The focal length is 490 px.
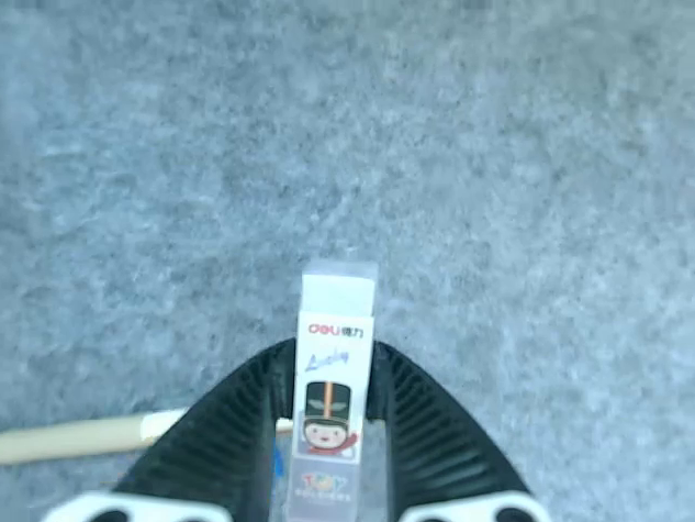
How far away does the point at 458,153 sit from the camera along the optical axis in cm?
14.2

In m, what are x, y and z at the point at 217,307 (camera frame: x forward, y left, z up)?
(0.159, 0.041, -0.015)

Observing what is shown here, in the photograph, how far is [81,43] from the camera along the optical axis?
14.2 centimetres

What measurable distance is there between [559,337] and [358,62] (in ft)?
0.336

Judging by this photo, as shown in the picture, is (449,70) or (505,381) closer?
(449,70)

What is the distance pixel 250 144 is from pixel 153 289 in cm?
5.6

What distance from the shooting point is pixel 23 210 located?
0.508 ft

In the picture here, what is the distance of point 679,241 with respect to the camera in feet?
0.471

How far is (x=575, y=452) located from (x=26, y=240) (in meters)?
0.189

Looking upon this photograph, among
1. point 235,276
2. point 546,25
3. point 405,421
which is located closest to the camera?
point 405,421

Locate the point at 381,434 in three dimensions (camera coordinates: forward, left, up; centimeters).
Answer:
(16.6, -1.1, -5.8)

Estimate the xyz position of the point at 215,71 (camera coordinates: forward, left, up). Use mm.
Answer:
(141, 37, 53)

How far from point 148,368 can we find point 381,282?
8.2 cm

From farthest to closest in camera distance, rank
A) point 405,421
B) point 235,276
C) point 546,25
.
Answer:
point 235,276 > point 546,25 > point 405,421

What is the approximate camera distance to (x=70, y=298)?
16.1 centimetres

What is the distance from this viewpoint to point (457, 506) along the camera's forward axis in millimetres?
73

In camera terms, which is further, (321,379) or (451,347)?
(451,347)

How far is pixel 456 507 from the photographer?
73 mm

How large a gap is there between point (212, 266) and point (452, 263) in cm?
7.4

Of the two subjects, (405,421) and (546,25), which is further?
(546,25)

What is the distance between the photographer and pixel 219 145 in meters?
0.146

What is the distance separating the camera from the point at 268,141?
0.475 feet

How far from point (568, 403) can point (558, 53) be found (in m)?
0.106
